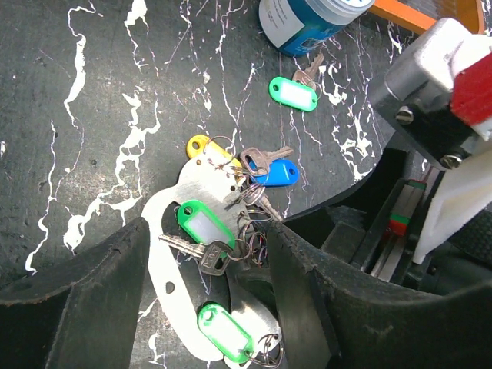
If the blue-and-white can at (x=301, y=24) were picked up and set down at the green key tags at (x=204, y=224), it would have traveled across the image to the left.
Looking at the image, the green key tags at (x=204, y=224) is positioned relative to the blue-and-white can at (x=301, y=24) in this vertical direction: down.
